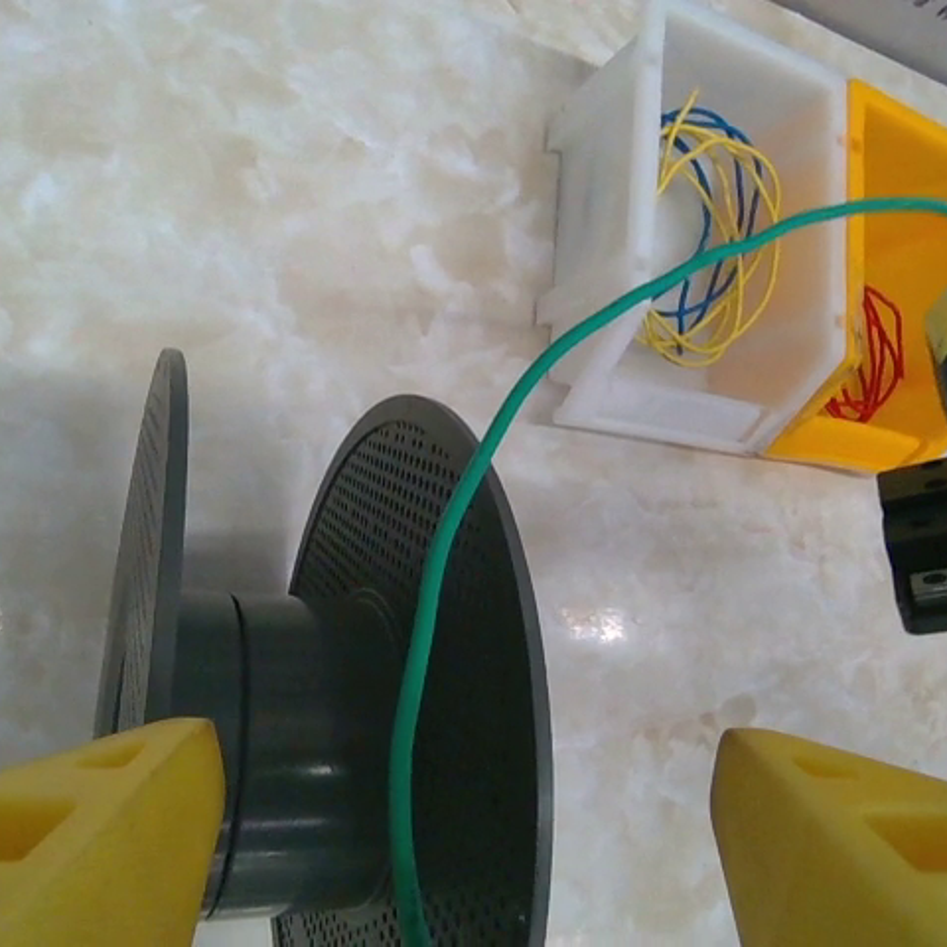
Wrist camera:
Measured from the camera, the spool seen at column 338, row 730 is 18.2 cm away.
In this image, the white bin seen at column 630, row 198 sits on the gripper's right.
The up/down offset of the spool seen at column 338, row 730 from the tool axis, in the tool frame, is 6.1 cm down.
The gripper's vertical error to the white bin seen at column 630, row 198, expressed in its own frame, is 3.7 cm up.
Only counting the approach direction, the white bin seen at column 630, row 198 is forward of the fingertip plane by 26.0 cm.
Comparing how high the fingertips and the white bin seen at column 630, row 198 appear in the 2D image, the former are lower.
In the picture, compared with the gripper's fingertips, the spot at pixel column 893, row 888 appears lower.
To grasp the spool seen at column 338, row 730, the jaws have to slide left.
